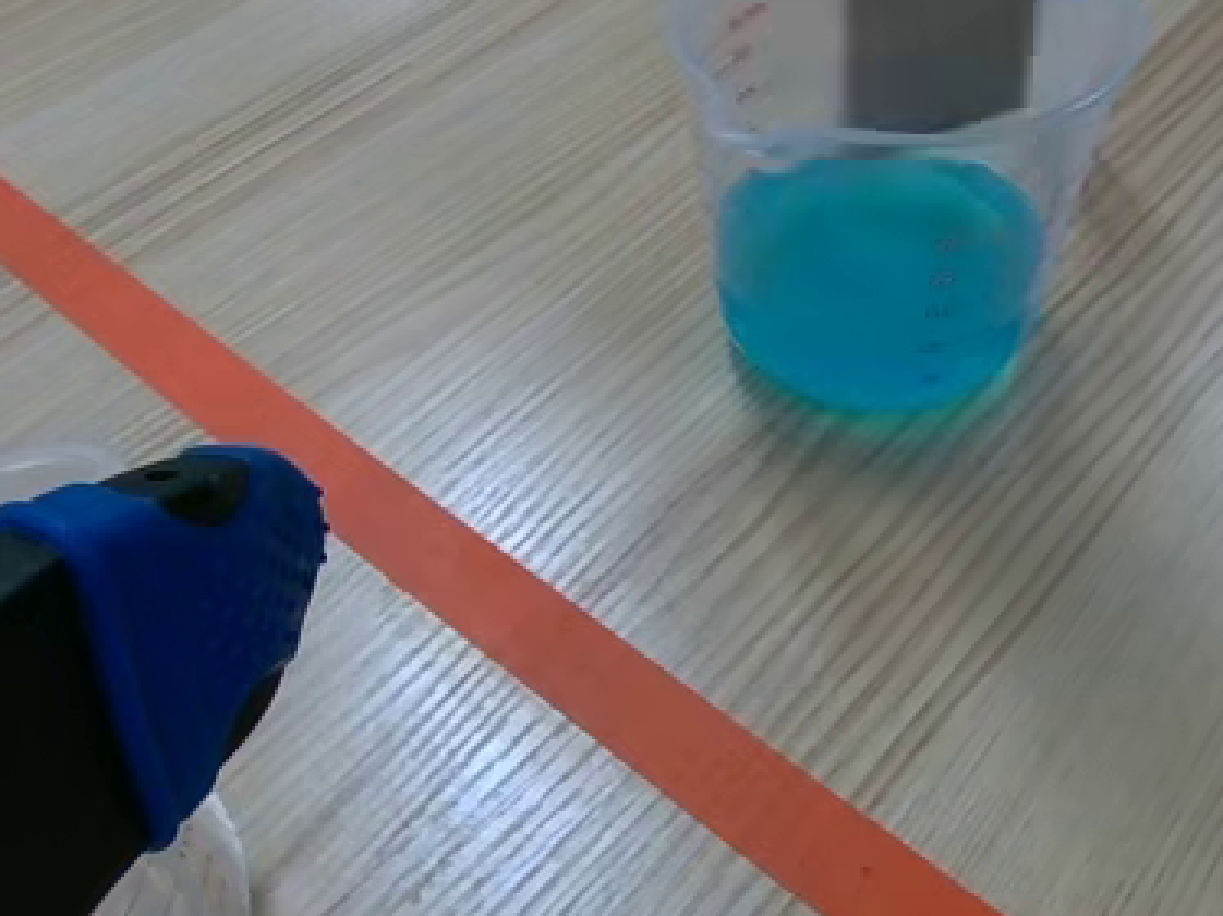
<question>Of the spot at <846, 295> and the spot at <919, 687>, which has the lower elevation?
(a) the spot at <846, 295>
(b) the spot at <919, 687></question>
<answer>b</answer>
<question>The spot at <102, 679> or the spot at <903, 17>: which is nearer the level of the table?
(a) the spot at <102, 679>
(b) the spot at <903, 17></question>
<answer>b</answer>
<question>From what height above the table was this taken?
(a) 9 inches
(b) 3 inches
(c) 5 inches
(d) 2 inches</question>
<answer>a</answer>
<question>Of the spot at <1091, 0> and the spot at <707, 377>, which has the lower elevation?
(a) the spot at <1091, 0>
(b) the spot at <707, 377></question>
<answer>b</answer>
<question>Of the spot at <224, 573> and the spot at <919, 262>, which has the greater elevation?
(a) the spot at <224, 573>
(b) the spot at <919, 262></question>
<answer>a</answer>
